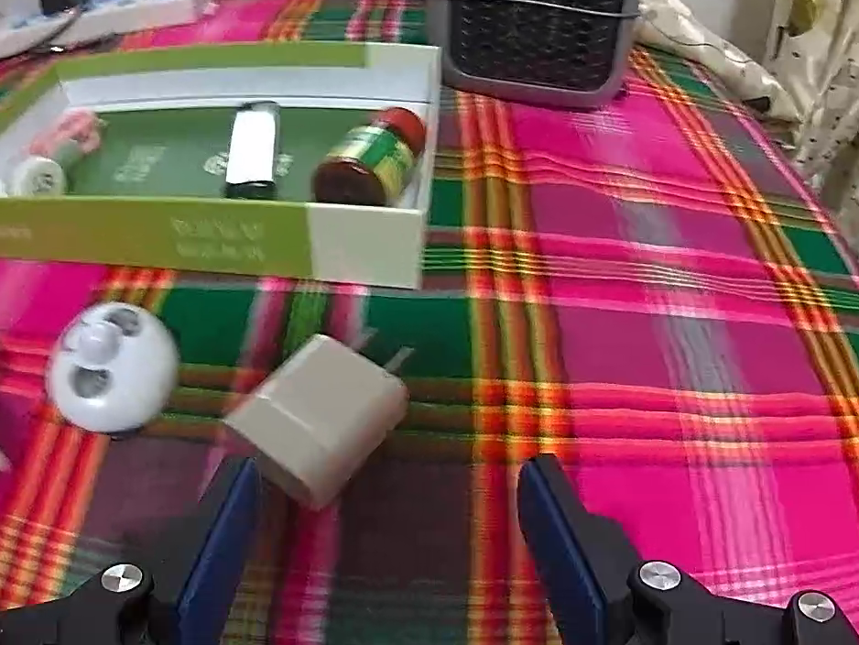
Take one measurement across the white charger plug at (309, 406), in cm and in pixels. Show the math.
Physical size ≈ 3.4 cm
Edges: (272, 374), (367, 457)
Size in the image = √((367 - 272)² + (457 - 374)²) = 126 px
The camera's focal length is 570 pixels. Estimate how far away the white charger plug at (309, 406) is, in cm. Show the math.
Depth = focal length × physical size / size in the image = 570 × 3.4 / 126 = 15.4 cm
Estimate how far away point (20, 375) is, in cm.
17.1
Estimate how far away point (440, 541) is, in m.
0.139
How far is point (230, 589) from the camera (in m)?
0.090
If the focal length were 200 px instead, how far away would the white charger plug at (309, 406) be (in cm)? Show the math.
Depth = focal length × physical size / size in the image = 200 × 3.4 / 126 = 5.4 cm
